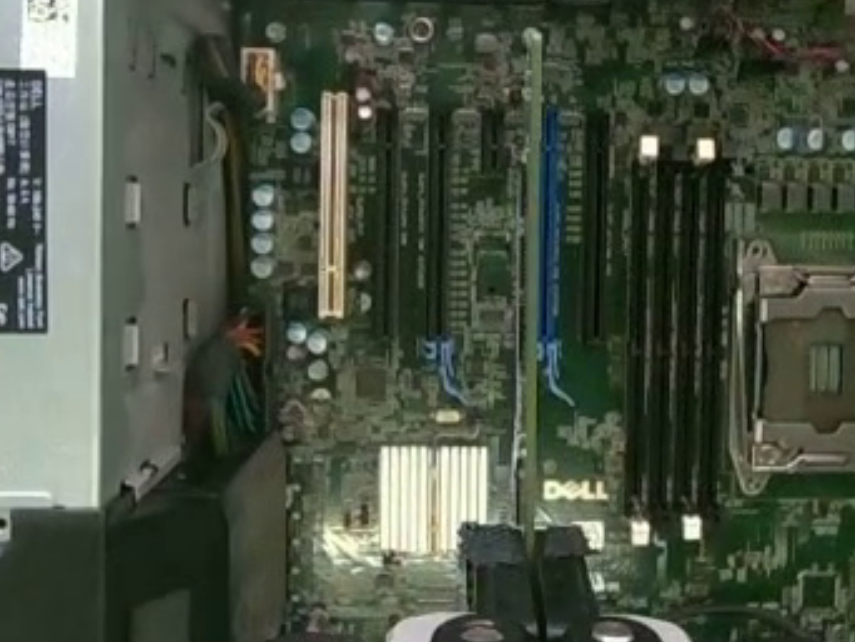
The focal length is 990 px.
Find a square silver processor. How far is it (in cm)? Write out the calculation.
Location: (828, 394)
Edge pixels: (827, 267), (827, 472)
Apparent span = 472 - 267 = 205 px
Actual span: about 8.3 cm
Distance from the camera = focal length * actual span / apparent span = 990 * 8.3 / 205 = 40.1 cm
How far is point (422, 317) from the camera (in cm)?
39.1
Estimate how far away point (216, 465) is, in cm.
30.4
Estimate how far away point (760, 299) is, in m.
0.391
